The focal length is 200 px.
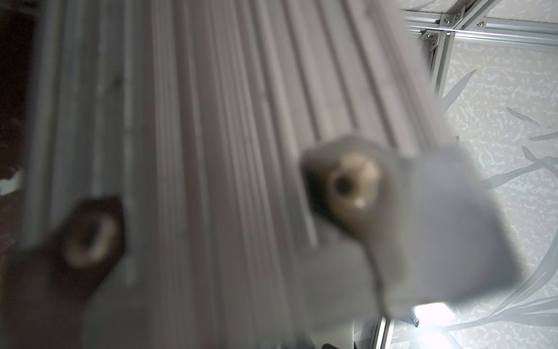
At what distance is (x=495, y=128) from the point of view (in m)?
0.451

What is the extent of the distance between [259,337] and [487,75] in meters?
0.682

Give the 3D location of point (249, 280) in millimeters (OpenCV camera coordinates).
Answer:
(-9, 33, 65)

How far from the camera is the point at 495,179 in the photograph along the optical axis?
1.481 ft

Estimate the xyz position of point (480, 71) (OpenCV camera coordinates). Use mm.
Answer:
(472, -224, 454)

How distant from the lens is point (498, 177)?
450 mm

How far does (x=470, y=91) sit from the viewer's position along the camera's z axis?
0.458m

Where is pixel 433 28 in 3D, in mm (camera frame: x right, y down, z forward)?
(355, -311, 444)

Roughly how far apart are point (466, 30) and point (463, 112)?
163 mm

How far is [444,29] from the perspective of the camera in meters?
0.437

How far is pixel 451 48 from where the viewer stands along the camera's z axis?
17.38 inches

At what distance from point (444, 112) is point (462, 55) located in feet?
0.429

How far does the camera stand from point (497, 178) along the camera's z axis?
45.1cm

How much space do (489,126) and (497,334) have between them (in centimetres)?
44.4

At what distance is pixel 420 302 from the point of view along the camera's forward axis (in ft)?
0.212

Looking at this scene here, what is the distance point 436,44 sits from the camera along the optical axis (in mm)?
446
